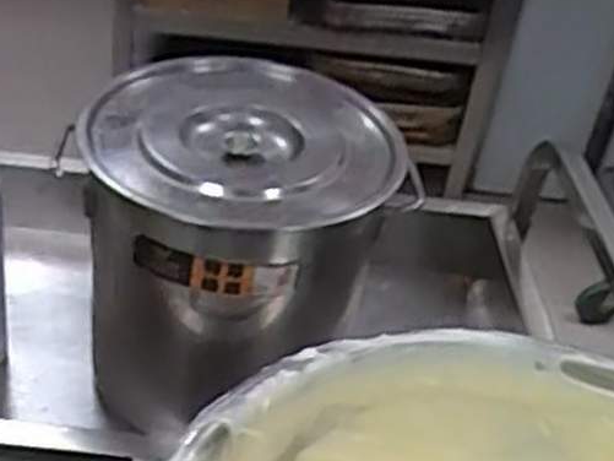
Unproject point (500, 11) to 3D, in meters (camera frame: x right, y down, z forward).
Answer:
(0.559, -0.635, 2.795)

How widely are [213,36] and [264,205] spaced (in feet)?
5.891

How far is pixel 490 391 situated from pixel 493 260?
0.862 metres

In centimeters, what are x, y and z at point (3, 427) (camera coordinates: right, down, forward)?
(-27.0, 17.5, 82.3)

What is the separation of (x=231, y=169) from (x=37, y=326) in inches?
13.10

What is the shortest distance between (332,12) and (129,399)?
1746 millimetres

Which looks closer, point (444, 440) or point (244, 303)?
point (444, 440)

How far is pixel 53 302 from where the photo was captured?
110.6cm

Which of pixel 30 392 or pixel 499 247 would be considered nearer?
pixel 30 392

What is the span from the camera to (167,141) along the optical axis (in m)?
0.937

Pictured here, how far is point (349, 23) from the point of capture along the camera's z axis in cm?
259.6

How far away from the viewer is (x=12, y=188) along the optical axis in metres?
1.180

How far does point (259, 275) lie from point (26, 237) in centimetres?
49.3

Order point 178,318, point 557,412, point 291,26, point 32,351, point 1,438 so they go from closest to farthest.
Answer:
point 557,412
point 1,438
point 178,318
point 32,351
point 291,26

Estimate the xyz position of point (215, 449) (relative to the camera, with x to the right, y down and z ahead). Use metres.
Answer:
(-0.043, 0.103, 0.443)

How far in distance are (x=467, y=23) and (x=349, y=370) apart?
2463mm

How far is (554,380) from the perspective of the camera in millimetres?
531

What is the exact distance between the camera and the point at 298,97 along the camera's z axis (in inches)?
39.64

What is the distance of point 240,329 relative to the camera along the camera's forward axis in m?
0.981

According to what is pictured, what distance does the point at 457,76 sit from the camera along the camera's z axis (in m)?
2.864

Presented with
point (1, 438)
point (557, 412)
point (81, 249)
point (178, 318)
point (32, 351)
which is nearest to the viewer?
point (557, 412)

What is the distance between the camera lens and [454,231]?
4.265 feet

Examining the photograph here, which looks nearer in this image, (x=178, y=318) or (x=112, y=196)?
(x=112, y=196)
